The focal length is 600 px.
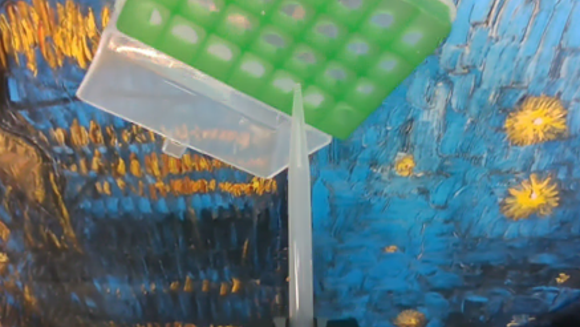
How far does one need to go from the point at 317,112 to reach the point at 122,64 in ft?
0.410

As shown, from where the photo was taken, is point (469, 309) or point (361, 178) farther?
point (469, 309)

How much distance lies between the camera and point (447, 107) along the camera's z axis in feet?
1.502

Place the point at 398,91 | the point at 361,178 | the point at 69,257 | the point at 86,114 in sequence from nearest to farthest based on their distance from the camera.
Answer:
the point at 398,91, the point at 86,114, the point at 361,178, the point at 69,257

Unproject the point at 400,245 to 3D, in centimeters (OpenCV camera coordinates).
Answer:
(11.0, 8.2, 59.6)

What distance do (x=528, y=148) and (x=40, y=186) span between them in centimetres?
43.4

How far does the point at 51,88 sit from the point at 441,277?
421 millimetres

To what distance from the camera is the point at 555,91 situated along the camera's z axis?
1.434ft

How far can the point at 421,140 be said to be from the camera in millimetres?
485

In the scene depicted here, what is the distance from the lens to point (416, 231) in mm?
577

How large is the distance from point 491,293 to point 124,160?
1.344 feet

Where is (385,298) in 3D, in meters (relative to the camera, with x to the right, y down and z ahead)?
(0.108, 0.152, 0.674)

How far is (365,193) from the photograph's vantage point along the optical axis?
0.540 metres

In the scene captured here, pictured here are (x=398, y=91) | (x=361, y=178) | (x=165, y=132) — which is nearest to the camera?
(x=165, y=132)

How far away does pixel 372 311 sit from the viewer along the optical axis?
2.295ft

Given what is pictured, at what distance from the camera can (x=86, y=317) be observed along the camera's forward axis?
753mm

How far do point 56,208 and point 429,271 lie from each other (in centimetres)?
38.0

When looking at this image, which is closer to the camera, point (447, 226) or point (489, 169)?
point (489, 169)

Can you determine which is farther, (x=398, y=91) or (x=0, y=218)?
(x=0, y=218)

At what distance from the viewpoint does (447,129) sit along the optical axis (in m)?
0.474

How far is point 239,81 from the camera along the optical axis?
27.8 cm

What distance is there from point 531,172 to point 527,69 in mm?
113

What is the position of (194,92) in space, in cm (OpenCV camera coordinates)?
(-6.1, -4.5, 38.4)
